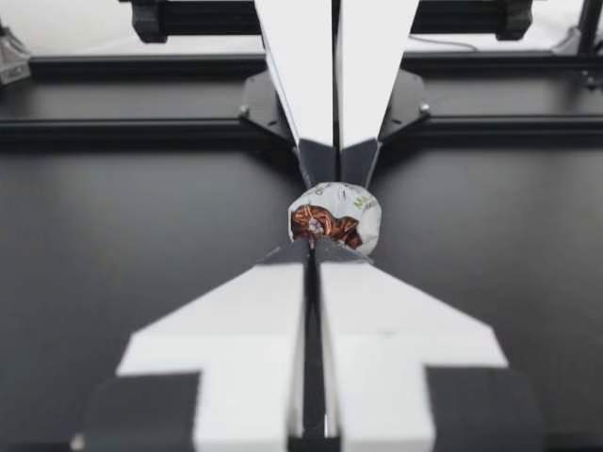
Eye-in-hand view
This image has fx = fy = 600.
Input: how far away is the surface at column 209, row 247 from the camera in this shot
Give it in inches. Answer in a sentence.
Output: In this image, the depth of the surface at column 209, row 247 is roughly 20 in.
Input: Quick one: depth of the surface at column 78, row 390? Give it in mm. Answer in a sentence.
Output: In this image, the depth of the surface at column 78, row 390 is roughly 390 mm.
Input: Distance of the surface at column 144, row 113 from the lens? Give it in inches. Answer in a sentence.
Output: In camera coordinates, the surface at column 144, row 113 has a depth of 27 in.
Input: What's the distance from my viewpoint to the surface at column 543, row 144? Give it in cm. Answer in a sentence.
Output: The surface at column 543, row 144 is at a depth of 60 cm.
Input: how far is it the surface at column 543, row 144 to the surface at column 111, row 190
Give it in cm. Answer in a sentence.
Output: Measured in 3D, the distance from the surface at column 543, row 144 to the surface at column 111, row 190 is 42 cm.
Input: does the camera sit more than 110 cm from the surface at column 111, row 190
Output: No.
